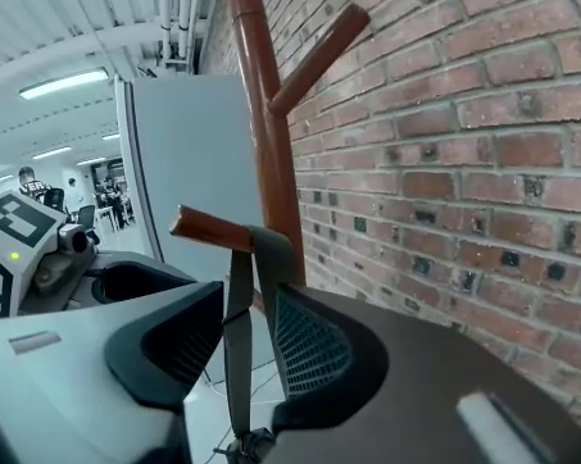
Taking depth into account, the surface at (x=422, y=271) and the surface at (x=409, y=177) are 0.202 m apart.
The distance between the lens and the surface at (x=323, y=101) is 0.476 m.
Between the surface at (x=194, y=173) and the surface at (x=385, y=113), the greater distance from the camera belongs to the surface at (x=194, y=173).
The range from the camera to the surface at (x=361, y=127) is 0.414 m.
The camera depth at the surface at (x=422, y=271) is 0.403 m.
The surface at (x=409, y=177) appears at a camera distance of 0.366 m.
distance from the surface at (x=323, y=101) to the surface at (x=385, y=113) is roughly 0.204 m
